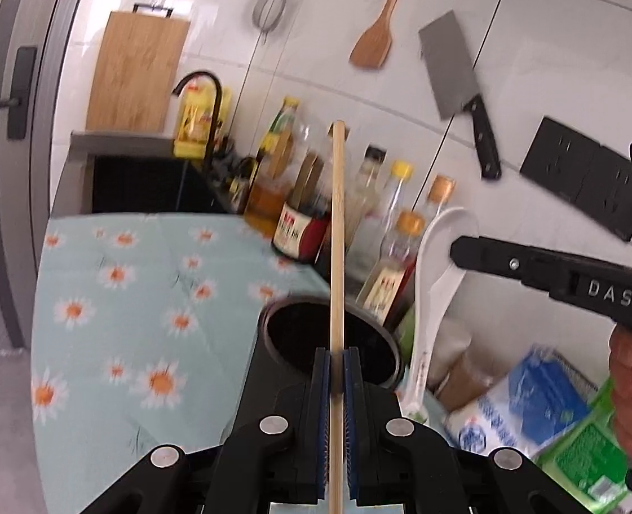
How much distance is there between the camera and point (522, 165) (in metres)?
0.386

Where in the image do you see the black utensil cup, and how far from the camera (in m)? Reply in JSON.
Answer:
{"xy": [292, 335], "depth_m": 0.278}

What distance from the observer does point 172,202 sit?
3.441ft

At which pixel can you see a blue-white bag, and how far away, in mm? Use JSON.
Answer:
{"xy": [512, 403], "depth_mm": 346}

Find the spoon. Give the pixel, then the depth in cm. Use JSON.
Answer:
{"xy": [436, 279], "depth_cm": 19.5}

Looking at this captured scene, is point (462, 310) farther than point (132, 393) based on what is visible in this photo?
Yes

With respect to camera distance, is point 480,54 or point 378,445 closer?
point 378,445

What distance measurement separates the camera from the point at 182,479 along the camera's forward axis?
0.202 ft

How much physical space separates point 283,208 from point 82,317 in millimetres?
400

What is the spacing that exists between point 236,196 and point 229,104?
1.507 ft

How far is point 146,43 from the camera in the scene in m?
0.781

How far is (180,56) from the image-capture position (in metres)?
0.862

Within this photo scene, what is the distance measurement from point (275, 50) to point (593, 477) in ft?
3.806

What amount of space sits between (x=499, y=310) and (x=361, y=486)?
43.9cm

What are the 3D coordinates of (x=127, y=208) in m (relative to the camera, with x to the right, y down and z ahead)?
(-0.584, -0.154, 0.958)

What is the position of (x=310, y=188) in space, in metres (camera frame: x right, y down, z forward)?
(-0.010, -0.120, 0.601)

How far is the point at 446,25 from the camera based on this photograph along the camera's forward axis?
0.443 meters

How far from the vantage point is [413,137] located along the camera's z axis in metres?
0.536

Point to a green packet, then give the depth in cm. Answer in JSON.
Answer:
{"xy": [591, 448], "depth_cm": 26.5}

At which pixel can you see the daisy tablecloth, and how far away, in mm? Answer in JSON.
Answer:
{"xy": [123, 324], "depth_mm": 383}

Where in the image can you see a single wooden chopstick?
(337, 234)

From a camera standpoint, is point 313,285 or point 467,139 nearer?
point 467,139

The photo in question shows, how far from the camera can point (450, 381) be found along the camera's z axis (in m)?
0.416
